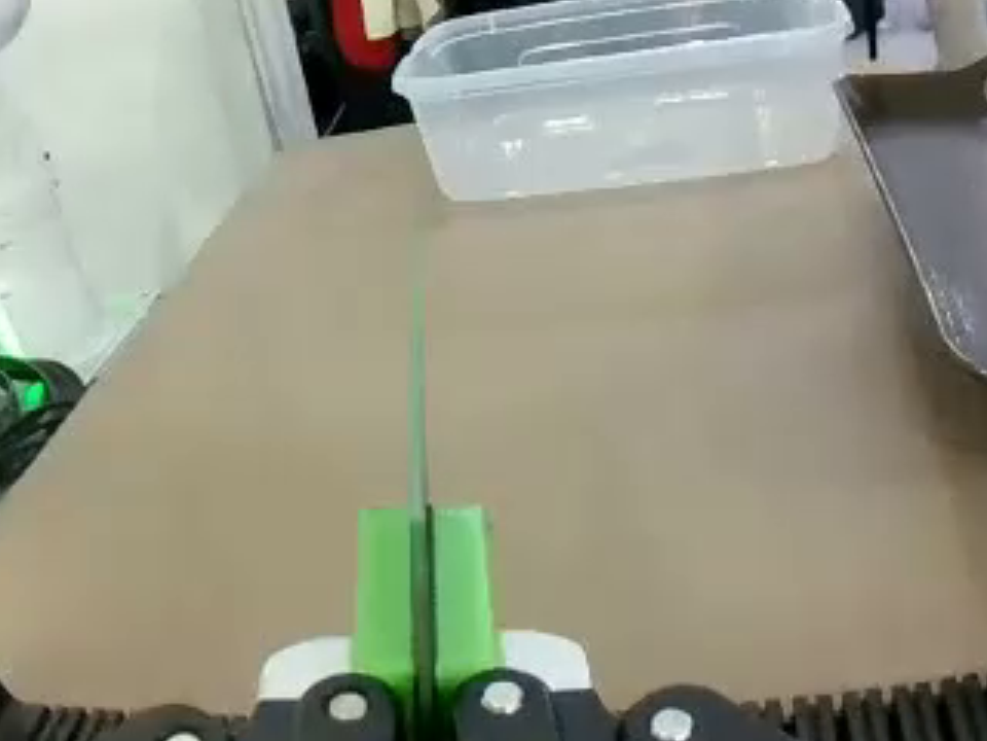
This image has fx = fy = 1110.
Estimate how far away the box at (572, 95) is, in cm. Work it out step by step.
Actual span: about 30.5 cm
Edge pixels: (415, 114), (847, 63)
Span in pixels = sqrt((847 - 415)^2 + (114 - 63)^2) = 435 px
Distance = focal length * actual span / span in pixels = 1110 * 30.5 / 435 = 77.8 cm
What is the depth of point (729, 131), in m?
0.747
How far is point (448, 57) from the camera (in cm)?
92.2
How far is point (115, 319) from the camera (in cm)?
107.1
